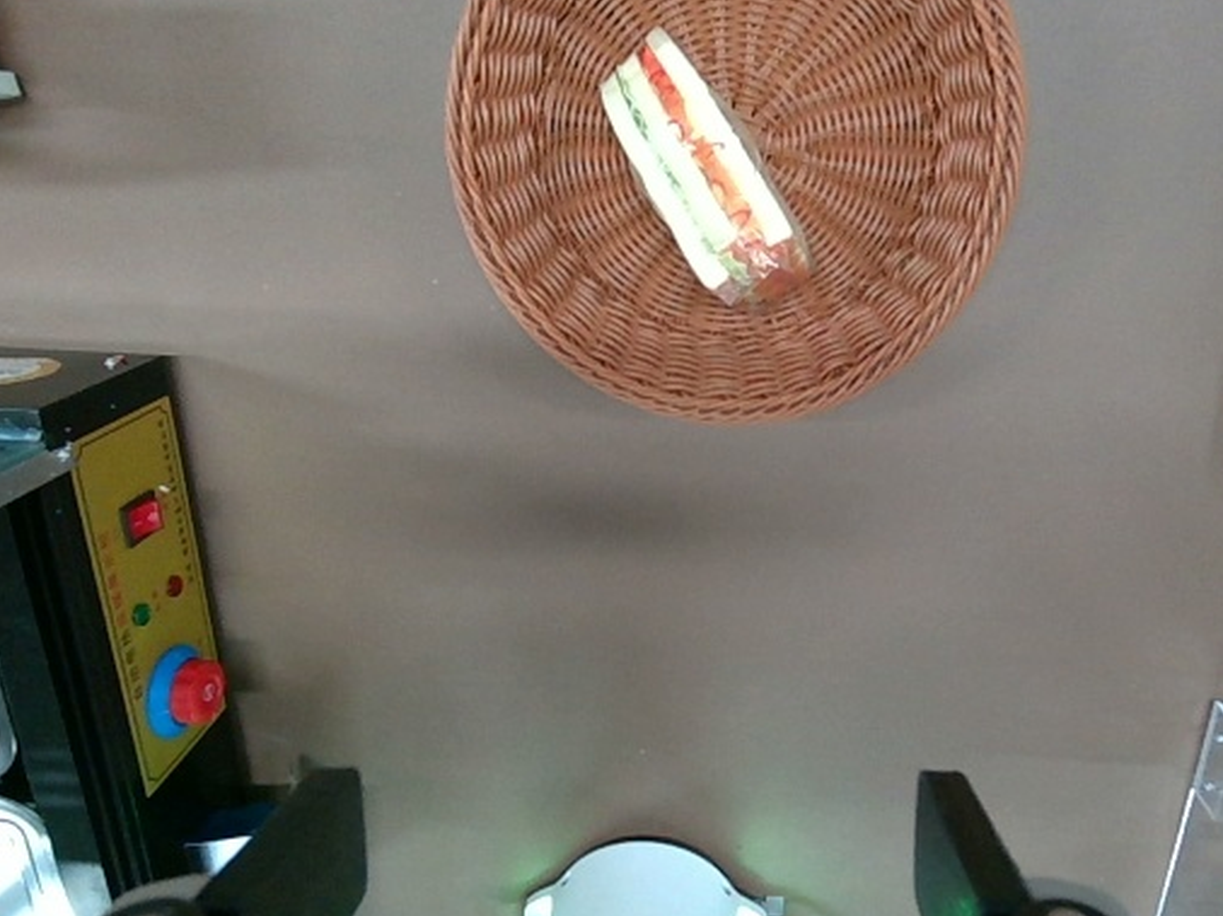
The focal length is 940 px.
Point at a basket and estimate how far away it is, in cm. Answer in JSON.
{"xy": [842, 13], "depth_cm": 48.5}
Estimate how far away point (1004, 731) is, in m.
0.664
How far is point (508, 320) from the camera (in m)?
0.566
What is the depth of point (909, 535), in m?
0.610
